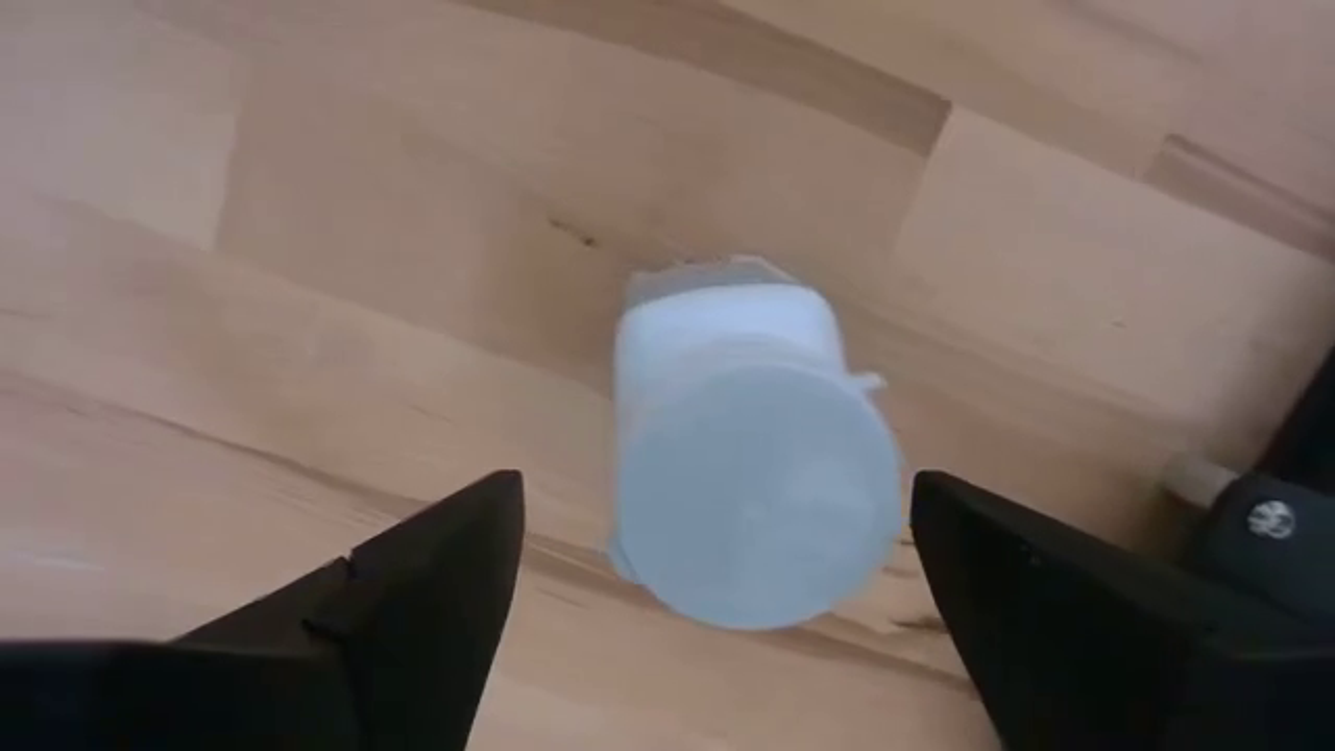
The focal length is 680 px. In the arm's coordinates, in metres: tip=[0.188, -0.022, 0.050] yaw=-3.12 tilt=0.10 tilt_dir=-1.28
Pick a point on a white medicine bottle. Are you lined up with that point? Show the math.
White medicine bottle: pixel (735, 426)
Going straight down, the gripper lands at: (728, 494)
Error right in the picture ≈ -0.001 m
Error up in the picture ≈ 0.017 m
Picture right, in the arm's axes = (cos(yaw), sin(yaw)) = (cos(-3.12), sin(-3.12)) = (-1.000, -0.022)
Picture up, in the arm's axes = (-sin(yaw), cos(yaw)) = (0.022, -1.000)
Move = error right * picture right + error up * picture up = -0.001 * (-1.000, -0.022) + 0.017 * (0.022, -1.000) = (0.001, -0.017) m
New position = tip + move = (0.188, -0.022) + (0.001, -0.017) = (0.189, -0.039) m
Distance to move = sqrt(0.001^2 + (-0.017)^2) = 0.017 m
Lined up (within 0.02 m)? 0.017 < 0.02, so yes
